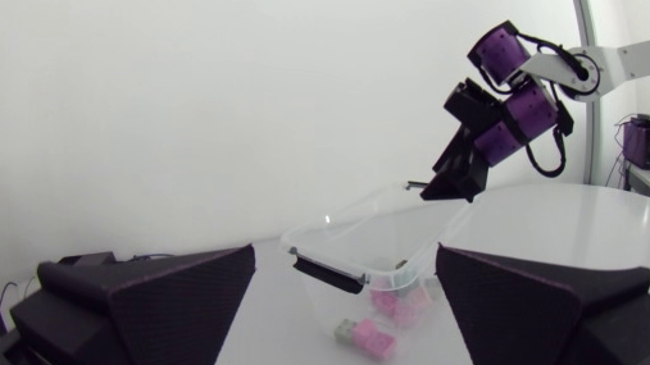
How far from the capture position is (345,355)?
1.203ft

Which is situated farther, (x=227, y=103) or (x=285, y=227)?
(x=285, y=227)

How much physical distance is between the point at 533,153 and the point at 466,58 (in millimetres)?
502

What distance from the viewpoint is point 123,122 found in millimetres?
648

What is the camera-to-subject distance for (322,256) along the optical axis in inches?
12.95

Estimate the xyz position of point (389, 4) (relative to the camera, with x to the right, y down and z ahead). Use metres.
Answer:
(0.177, -0.514, 0.710)

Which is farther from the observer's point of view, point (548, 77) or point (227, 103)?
point (227, 103)

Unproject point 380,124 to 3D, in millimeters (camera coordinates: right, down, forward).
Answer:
(153, -162, 791)

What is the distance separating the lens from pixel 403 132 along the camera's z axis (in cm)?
81.0

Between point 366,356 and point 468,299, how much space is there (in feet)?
1.156

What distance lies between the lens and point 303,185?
790mm

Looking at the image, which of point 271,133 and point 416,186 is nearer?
point 416,186

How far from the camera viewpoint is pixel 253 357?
379mm

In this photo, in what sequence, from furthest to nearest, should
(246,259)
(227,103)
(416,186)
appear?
1. (227,103)
2. (416,186)
3. (246,259)

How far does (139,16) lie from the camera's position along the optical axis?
584 millimetres

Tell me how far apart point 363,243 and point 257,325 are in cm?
24.1

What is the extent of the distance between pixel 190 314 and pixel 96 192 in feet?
2.907

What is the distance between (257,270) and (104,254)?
0.494m

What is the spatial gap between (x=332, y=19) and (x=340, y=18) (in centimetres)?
2.2

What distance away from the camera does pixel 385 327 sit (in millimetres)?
361

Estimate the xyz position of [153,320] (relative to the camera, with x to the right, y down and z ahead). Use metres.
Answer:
(-0.039, 0.031, 0.051)

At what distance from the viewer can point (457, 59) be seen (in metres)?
0.788

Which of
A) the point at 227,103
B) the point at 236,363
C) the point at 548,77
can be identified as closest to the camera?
the point at 548,77
